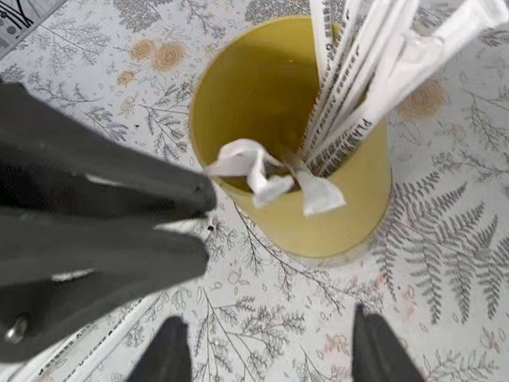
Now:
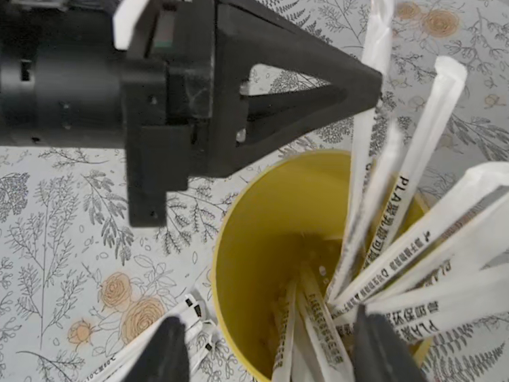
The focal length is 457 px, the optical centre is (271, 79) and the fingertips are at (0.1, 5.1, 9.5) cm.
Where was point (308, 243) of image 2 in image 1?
[285, 120]
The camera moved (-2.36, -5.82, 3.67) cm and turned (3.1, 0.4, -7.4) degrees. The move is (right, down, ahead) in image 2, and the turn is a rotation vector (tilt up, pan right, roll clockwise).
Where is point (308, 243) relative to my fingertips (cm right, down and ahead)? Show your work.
Same point in image 1: (285, 120)
Lens distortion: small, but non-square pixels can throw off triangulation
Depth by eye ~ 32.4 cm
Right of the camera ~ 2.6 cm
Down from the camera ~ 10.9 cm
From the fingertips = (right, down, depth) - fingertips = (2.6, 10.9, 32.4) - (0.1, 5.1, 9.5) = (2.5, 5.8, 22.9) cm
Would closing now pinch that exact spot? no
